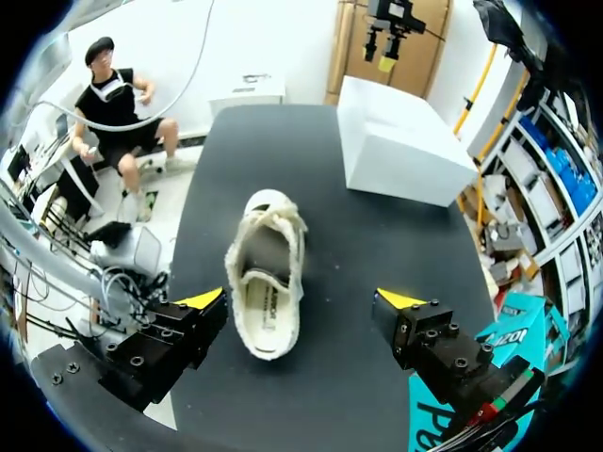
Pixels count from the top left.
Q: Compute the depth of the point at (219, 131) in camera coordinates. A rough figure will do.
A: 0.50 metres
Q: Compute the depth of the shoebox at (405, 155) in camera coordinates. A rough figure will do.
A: 0.32 metres
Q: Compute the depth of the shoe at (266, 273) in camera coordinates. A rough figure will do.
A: 0.23 metres
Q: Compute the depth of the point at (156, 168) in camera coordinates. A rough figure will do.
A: 1.34 metres
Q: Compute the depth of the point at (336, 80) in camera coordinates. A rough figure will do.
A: 1.07 metres
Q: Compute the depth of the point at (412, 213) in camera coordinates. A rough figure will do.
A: 0.40 metres
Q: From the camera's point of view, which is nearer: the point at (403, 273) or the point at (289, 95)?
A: The point at (403, 273)
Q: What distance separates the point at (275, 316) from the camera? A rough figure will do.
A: 0.25 metres
